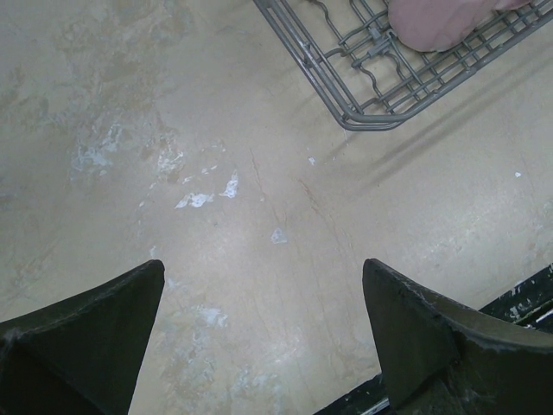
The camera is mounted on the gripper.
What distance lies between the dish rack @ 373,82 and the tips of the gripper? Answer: The gap between the jaw tips and the dish rack @ 373,82 is about 258 millimeters.
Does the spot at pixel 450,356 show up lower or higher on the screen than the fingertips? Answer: In the photo, the spot at pixel 450,356 appears lower than the fingertips.
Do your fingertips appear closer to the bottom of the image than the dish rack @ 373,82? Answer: Yes.
